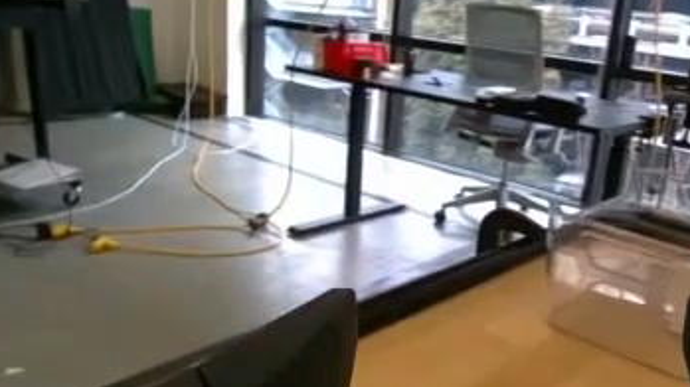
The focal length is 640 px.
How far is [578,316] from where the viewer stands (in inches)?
20.40

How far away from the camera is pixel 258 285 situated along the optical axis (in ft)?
8.606

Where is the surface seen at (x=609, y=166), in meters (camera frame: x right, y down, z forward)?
(1.007, -0.103, 2.313)

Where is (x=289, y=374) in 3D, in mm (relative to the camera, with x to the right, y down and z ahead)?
(-6, 22, 79)

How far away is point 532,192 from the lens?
3.656 meters

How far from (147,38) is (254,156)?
175.3 cm

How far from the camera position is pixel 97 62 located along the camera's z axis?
208.74 inches

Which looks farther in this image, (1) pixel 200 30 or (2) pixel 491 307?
(1) pixel 200 30

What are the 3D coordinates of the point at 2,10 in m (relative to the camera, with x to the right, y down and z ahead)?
(-1.443, -0.784, 3.053)

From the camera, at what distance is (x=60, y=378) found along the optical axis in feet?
6.488

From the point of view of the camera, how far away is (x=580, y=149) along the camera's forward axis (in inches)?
133.31

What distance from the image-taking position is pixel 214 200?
3609 millimetres

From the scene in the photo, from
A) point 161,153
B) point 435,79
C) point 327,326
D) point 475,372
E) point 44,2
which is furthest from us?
point 161,153

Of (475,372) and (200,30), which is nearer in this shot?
(475,372)

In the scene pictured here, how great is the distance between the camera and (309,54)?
302.4 centimetres

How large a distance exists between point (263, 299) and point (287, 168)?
6.152 ft

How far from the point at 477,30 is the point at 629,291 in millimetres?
2884

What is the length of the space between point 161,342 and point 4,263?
3.030ft

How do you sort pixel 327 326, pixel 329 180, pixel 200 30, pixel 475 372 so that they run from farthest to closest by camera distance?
1. pixel 200 30
2. pixel 329 180
3. pixel 475 372
4. pixel 327 326

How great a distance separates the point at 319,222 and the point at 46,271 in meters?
1.192

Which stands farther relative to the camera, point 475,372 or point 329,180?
point 329,180

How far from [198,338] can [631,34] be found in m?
2.723

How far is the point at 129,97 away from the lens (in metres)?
5.548
